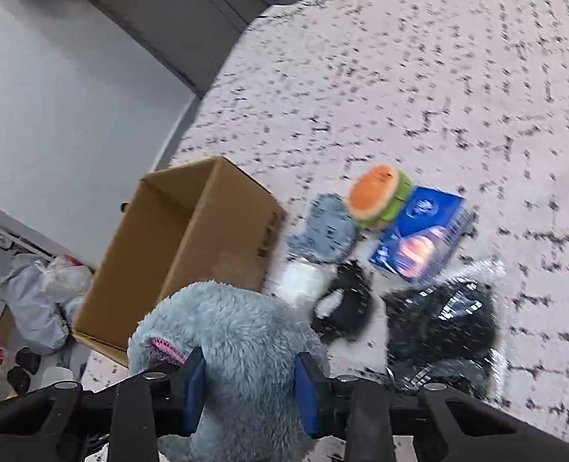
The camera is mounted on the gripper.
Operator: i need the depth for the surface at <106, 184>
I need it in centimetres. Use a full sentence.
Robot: The distance between the lens and the surface at <106, 184> is 145.8 centimetres.
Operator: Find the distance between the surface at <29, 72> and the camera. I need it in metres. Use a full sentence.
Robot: The surface at <29, 72> is at a depth of 1.181 metres.
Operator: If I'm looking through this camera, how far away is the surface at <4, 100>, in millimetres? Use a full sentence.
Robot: The distance between the lens and the surface at <4, 100> is 1120 millimetres.
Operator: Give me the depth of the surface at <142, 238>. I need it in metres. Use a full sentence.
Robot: In this image, the depth of the surface at <142, 238> is roughly 0.443 metres.
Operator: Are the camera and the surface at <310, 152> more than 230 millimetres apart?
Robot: Yes.
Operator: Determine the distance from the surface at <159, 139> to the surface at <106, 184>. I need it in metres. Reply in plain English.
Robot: Straight-line distance, the surface at <159, 139> to the surface at <106, 184>: 0.312 metres.
